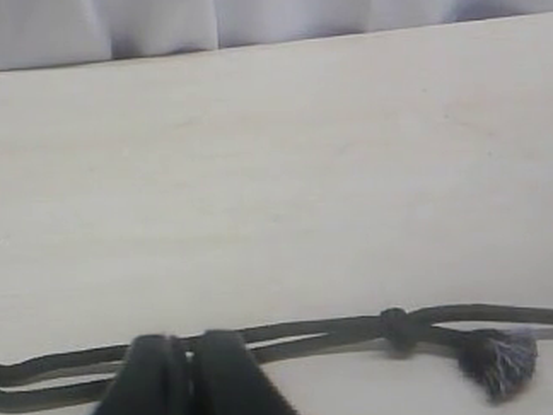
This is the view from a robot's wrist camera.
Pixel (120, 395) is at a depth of 9.4 cm.
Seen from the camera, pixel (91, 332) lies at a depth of 39.7 cm.
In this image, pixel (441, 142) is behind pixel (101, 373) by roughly 16.4 cm.
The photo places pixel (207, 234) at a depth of 46.3 cm.
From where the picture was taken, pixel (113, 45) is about 67.1 cm away.
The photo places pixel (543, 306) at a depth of 40.9 cm.
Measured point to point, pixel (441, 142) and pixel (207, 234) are 16.8 cm apart.
